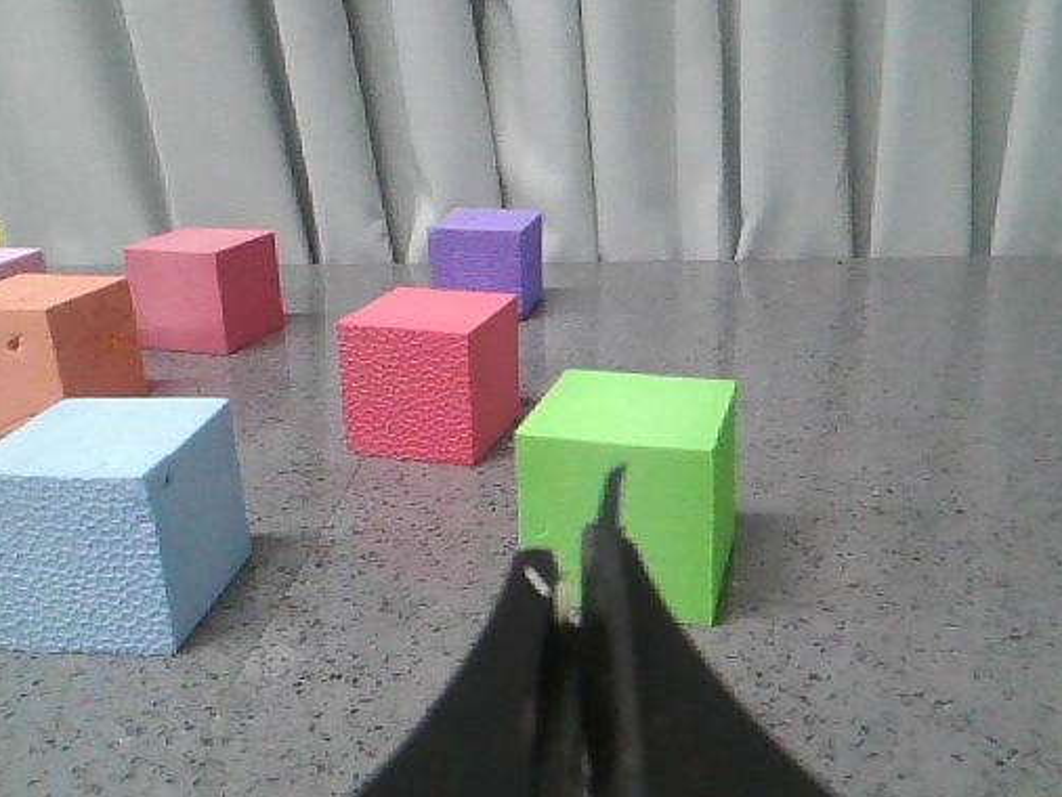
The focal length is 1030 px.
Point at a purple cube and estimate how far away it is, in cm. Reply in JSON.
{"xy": [483, 248], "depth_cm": 61.9}
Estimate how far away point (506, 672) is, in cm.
8.6
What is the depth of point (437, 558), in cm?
36.5
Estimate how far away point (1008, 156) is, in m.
0.743
